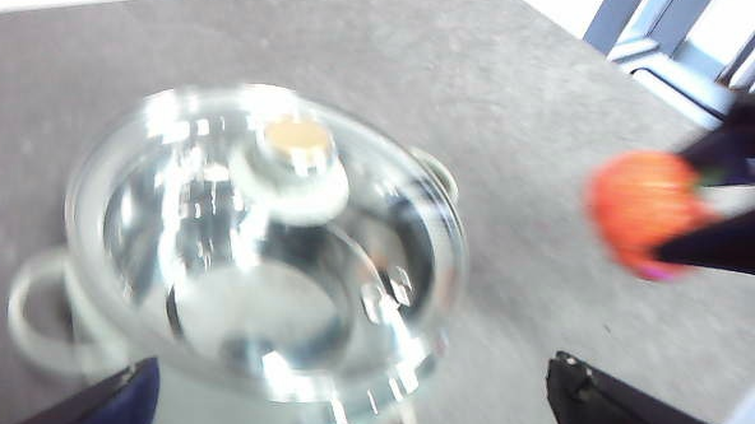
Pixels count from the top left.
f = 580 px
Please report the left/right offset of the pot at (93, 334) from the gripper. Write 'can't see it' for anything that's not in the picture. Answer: From here, 5.3 inches to the left.
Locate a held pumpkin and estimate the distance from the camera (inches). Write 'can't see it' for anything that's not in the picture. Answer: (643, 212), 11.5 inches
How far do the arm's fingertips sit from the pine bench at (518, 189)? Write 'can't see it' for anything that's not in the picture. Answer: can't see it
